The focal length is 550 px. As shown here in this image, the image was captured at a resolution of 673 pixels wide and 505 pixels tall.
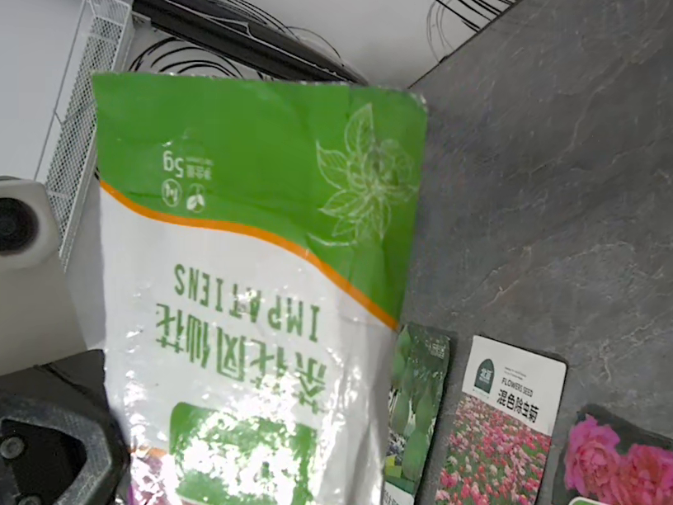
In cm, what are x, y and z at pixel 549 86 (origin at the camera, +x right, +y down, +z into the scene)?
(17.5, -12.6, 43.1)

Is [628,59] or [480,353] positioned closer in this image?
[628,59]

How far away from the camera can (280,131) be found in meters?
0.133

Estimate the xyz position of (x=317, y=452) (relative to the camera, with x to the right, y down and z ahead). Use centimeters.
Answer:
(-0.3, 4.4, 13.2)

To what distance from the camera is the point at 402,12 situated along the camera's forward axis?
2.263 ft

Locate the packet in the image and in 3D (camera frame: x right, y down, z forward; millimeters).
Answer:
(248, 332), at (-21, 19, 145)

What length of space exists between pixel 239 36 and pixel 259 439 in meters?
0.791

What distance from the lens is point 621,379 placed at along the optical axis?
0.283 m

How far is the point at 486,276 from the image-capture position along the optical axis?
1.473ft

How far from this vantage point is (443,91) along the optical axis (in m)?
0.652

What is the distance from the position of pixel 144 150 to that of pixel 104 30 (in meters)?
0.666

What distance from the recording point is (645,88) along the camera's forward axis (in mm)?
323

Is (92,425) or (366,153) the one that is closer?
(366,153)

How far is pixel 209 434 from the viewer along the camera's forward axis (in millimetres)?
155

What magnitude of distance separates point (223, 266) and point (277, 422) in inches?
1.55

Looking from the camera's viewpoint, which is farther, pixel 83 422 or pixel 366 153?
pixel 83 422

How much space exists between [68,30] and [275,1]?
0.893ft

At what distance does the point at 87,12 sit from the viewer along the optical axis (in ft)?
2.419
